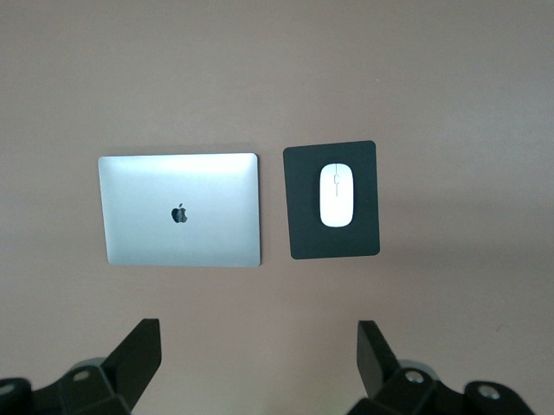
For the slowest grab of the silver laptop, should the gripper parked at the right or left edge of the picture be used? right
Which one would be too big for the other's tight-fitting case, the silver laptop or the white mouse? the silver laptop
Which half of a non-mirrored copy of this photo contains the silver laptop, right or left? left
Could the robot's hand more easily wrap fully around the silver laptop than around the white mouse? no
